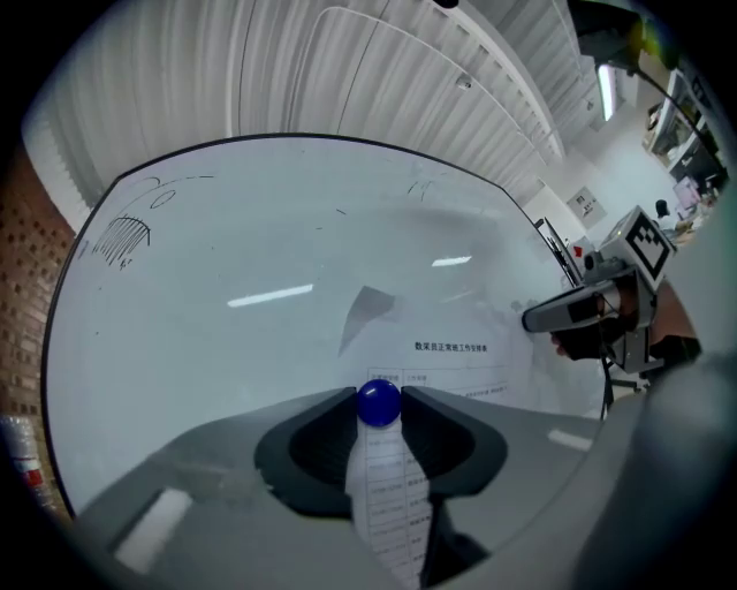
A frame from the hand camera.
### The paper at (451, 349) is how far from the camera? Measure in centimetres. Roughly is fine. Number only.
14

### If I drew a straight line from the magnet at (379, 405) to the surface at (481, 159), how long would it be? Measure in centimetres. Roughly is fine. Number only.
232

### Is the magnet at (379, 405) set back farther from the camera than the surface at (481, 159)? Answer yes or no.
no

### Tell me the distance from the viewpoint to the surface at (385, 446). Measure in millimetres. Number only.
101

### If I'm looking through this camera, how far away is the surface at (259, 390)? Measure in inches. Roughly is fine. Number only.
4

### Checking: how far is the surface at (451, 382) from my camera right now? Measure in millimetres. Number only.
135

